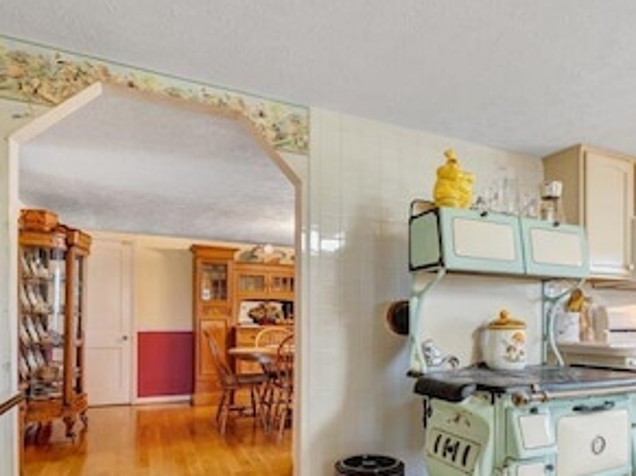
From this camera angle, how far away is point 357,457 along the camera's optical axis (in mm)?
2375

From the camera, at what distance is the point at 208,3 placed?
1.93 m

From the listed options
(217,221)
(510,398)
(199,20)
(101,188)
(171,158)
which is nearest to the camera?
(510,398)

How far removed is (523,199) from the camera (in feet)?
8.17

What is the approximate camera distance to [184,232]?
6555mm

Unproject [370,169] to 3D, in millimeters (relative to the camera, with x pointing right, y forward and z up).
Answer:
(306, 2768, 334)

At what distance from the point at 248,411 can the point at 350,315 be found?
3673mm

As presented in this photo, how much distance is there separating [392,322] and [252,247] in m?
4.51

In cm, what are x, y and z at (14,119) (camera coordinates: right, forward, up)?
(-109, 222, 40)

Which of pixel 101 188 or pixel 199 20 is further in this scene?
pixel 101 188

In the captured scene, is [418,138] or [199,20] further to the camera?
[418,138]

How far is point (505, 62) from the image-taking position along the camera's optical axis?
2098 mm

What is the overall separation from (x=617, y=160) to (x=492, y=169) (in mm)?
778

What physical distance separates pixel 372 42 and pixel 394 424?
1806 mm

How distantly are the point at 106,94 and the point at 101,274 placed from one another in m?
4.40

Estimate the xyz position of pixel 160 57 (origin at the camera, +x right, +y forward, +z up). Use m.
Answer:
(-0.59, 2.34, 0.68)

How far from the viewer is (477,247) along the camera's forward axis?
2234 millimetres

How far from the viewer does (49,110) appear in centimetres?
226

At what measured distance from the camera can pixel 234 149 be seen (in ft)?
11.3

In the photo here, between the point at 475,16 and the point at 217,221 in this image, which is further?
the point at 217,221

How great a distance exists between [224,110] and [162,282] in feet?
15.4

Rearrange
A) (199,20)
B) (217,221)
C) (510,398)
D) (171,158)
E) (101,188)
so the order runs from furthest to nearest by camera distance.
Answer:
(217,221) → (101,188) → (171,158) → (199,20) → (510,398)

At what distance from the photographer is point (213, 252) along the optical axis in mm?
6700
